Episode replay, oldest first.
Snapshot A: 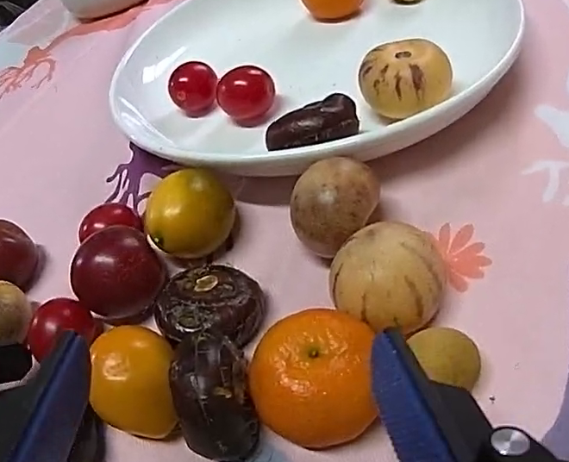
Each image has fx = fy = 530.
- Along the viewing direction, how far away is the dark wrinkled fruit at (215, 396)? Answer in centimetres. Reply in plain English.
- It's about 15.3 cm away.
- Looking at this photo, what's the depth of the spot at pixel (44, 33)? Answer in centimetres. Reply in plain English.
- 52.9 cm, roughly.
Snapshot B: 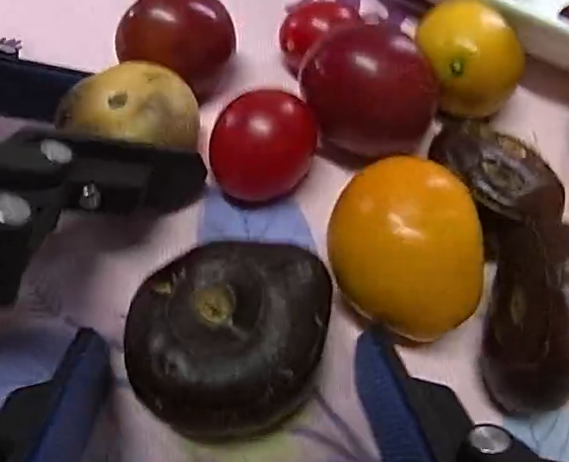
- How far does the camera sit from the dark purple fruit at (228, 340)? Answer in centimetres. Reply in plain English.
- It's about 10.7 cm away.
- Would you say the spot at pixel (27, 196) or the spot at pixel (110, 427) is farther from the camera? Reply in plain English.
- The spot at pixel (110, 427) lies farther out.
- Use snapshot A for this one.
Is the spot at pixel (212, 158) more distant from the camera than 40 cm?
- no
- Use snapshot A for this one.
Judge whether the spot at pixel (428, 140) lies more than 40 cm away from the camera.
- no
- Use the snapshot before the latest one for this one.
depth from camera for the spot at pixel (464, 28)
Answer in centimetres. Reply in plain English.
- Close to 29.9 cm.
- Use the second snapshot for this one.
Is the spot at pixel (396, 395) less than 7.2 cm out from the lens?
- no
